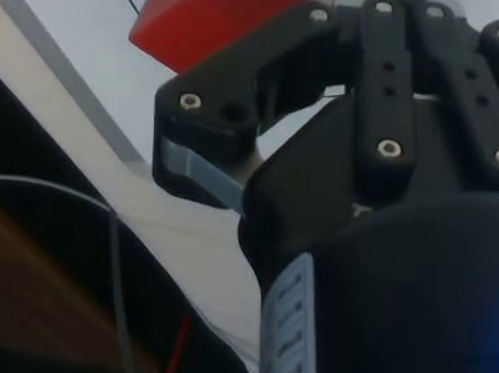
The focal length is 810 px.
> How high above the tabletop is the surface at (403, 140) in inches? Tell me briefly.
It's 6.2 inches up.
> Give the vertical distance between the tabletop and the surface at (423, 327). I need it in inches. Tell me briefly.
It's 7.7 inches up.
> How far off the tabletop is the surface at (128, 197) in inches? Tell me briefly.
Its height is 0.0 inches.
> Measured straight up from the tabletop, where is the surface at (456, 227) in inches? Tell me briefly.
Its height is 7.1 inches.
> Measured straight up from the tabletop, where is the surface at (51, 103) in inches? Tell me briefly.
It's 0.0 inches up.
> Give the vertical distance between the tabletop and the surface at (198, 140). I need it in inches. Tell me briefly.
Its height is 6.3 inches.
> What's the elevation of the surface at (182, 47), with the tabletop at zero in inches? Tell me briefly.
Its height is 2.3 inches.
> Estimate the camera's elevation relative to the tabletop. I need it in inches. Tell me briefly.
It's 9.0 inches up.
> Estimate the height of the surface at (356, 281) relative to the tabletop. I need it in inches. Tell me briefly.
Its height is 7.5 inches.
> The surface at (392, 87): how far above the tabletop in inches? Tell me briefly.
It's 5.6 inches up.
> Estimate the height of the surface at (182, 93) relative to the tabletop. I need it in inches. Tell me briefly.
It's 6.0 inches up.
